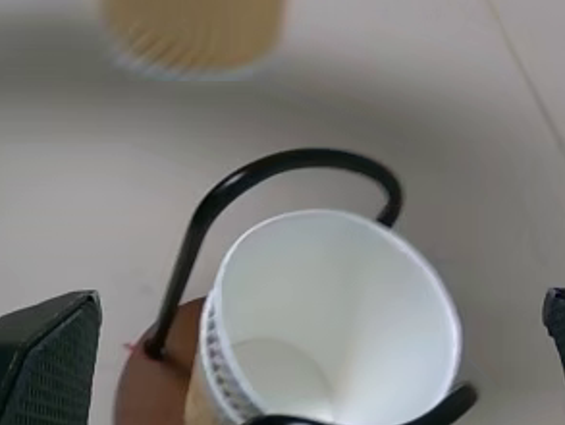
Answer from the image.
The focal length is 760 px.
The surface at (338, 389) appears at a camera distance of 27.7 cm.
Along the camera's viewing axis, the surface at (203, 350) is 22.7 cm out.
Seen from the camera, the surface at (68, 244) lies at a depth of 32.8 cm.
